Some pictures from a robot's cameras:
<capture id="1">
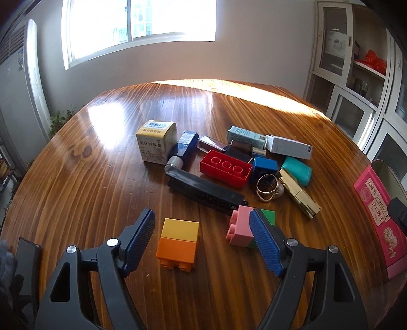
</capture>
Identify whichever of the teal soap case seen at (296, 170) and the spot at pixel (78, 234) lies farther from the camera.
the teal soap case seen at (296, 170)
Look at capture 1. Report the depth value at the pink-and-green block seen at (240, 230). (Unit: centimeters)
roughly 12.7 centimetres
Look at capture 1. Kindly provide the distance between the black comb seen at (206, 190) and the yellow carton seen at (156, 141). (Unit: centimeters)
roughly 9.5 centimetres
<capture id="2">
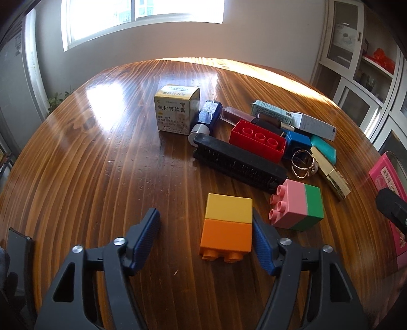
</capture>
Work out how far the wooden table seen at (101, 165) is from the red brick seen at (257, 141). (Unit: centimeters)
roughly 18.2 centimetres
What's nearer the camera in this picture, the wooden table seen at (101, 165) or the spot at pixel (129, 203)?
the spot at pixel (129, 203)
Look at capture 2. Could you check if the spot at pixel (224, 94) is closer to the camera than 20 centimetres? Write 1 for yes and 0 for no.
0
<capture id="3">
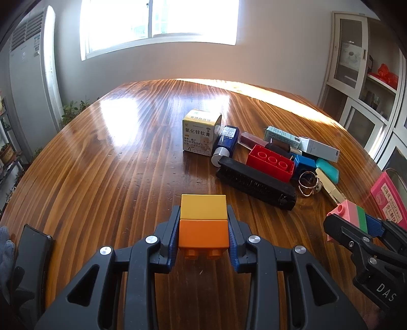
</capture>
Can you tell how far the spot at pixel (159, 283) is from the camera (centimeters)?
roughly 10.1 centimetres
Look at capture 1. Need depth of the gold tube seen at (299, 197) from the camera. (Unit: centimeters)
roughly 16.7 centimetres
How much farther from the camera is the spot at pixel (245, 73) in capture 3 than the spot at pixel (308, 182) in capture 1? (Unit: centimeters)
85.6 centimetres
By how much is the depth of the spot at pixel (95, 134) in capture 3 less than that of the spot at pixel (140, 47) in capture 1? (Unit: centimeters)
59.5 centimetres
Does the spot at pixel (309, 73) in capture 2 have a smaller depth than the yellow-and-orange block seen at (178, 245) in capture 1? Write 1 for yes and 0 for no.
0
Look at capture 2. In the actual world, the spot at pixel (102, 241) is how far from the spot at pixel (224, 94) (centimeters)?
roughly 30.8 centimetres
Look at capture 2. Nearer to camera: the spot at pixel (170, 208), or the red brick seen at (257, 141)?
the spot at pixel (170, 208)
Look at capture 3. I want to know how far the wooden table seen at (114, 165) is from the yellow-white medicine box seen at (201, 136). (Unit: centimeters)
roughly 13.1 centimetres
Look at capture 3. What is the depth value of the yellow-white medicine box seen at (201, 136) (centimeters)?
roughly 20.3 centimetres
